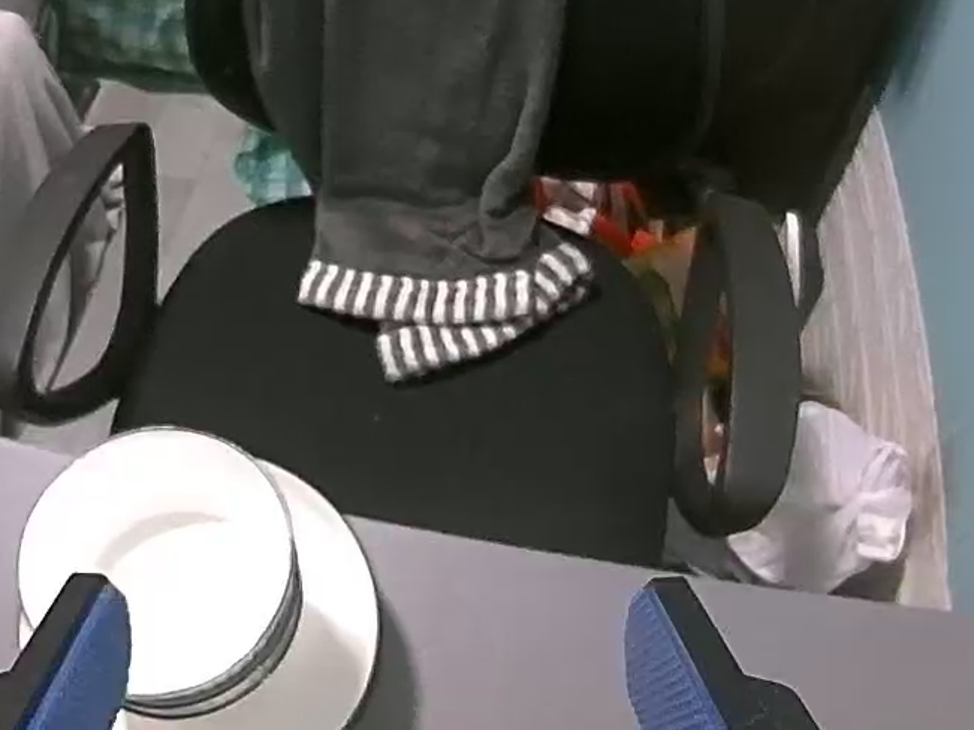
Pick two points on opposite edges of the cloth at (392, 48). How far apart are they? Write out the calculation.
Real size ≈ 23.2 cm
Edge pixels: (250, 54), (560, 41)
Size in the image = √((560 - 250)² + (54 - 41)²) = 310 px
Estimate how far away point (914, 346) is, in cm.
82.1
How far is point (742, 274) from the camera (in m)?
0.574
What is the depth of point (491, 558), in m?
0.424
